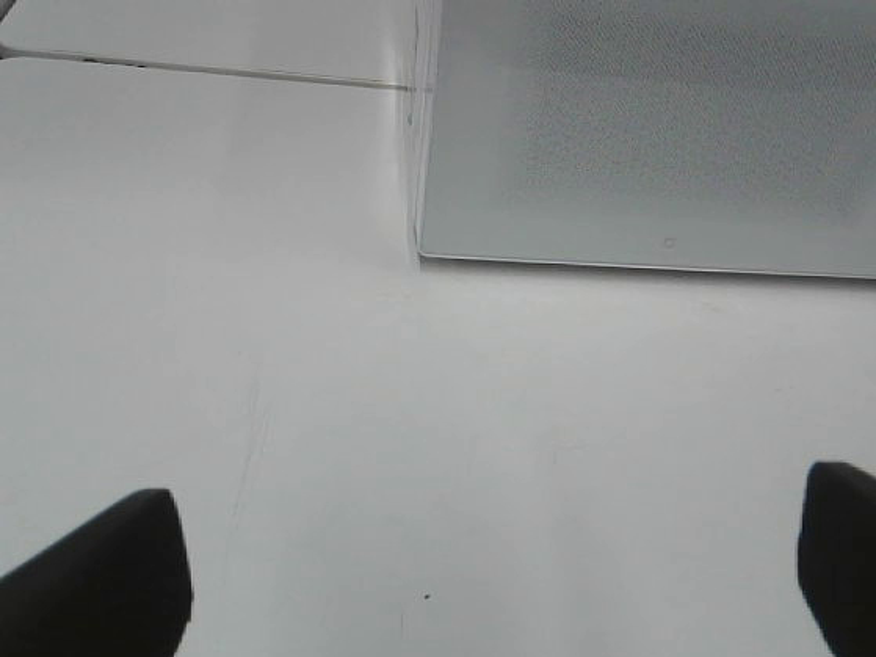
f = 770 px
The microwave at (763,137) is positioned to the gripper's right.
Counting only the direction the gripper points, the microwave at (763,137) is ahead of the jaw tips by 31.6 centimetres.
